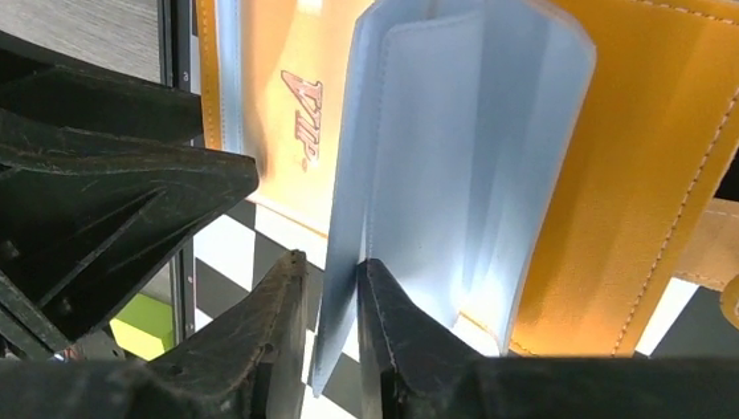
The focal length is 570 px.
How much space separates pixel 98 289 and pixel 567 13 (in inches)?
5.75

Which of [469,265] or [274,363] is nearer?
[274,363]

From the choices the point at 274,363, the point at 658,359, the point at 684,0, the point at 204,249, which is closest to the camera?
the point at 658,359

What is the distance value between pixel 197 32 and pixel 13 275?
0.345 feet

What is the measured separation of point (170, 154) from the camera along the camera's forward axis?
0.163 meters

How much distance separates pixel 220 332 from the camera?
9.1 centimetres

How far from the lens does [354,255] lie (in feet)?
0.435

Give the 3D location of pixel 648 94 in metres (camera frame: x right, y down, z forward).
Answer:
(0.057, -0.024, 0.119)

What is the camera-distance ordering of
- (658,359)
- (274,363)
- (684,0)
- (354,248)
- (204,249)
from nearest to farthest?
1. (658,359)
2. (274,363)
3. (684,0)
4. (354,248)
5. (204,249)

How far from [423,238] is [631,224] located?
0.048 meters

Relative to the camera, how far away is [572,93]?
0.115m

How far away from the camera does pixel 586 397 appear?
0.112ft

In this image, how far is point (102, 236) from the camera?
156mm

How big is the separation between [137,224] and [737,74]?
0.152 metres

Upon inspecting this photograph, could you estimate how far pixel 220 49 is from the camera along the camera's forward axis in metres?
0.185

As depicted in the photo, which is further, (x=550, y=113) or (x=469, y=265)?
(x=469, y=265)

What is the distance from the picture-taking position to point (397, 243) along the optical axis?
0.465ft

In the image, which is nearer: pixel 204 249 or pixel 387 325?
pixel 387 325

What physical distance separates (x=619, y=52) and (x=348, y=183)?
6.2 cm

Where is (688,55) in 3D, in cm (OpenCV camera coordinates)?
(6.1, -3.0, 11.2)

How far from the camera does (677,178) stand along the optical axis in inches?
4.85

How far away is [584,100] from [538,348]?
7.4 cm

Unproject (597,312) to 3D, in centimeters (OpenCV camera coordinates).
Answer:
(5.8, 2.6, 14.9)
